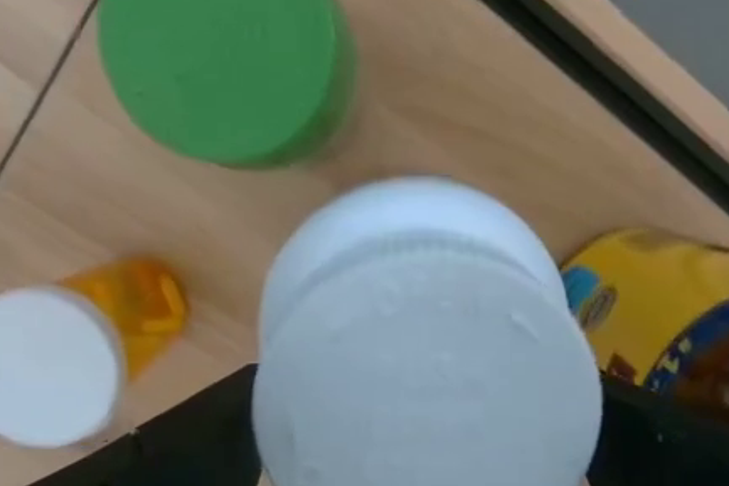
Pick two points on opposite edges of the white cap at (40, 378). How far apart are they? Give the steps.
Actual span: about 4.5 cm
Endpoints: (40, 288), (40, 446)
Span in pixels = 446 - 288 = 158 px
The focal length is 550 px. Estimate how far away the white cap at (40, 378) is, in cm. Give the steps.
Depth = focal length * actual span / span in pixels = 550 * 4.5 / 158 = 15.7 cm
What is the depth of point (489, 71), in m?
0.19
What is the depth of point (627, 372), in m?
0.13
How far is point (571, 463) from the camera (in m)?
0.08
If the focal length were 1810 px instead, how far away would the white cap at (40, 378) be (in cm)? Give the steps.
Depth = focal length * actual span / span in pixels = 1810 * 4.5 / 158 = 51.6 cm
